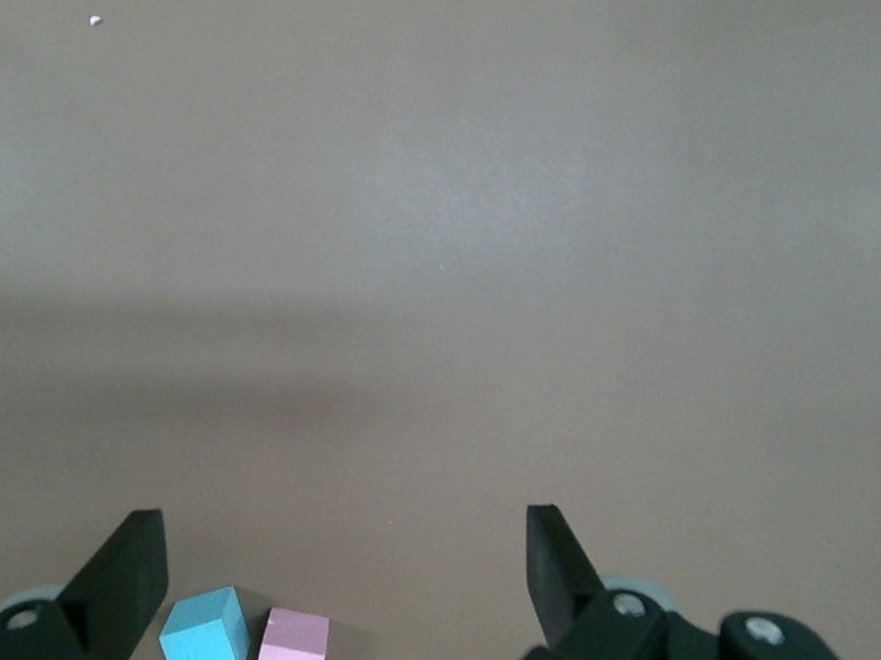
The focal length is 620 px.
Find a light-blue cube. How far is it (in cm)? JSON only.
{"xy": [205, 636], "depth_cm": 55.5}
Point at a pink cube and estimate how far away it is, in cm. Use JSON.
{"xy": [294, 644], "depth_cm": 56.8}
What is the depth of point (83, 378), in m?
0.587
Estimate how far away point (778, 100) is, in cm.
58.4
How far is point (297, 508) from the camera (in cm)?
60.2
